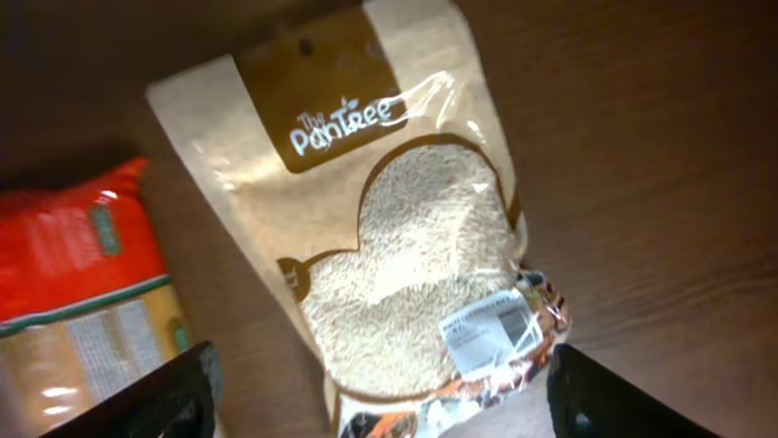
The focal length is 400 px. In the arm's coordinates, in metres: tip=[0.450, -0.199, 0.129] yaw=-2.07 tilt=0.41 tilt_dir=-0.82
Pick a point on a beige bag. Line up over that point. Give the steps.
Beige bag: at (333, 129)
Where the gripper would land: (357, 279)
Error right in the image: about -0.012 m
Error up in the image: about 0.077 m
Image right, in the arm's axes = (cos(yaw), sin(yaw)) = (cos(-2.07), sin(-2.07)) = (-0.479, -0.878)
Image up, in the arm's axes = (-sin(yaw), cos(yaw)) = (0.878, -0.479)
Move = error right * image right + error up * image up = -0.012 * (-0.479, -0.878) + 0.077 * (0.878, -0.479) = (0.073, -0.026) m
Goal = tip + move = (0.450, -0.199) + (0.073, -0.026) = (0.523, -0.225) m
Length of the move = sqrt(0.073^2 + (-0.026)^2) = 0.077 m
Lined up before the move (within 0.02 m)? 0.077 >= 0.02, so no
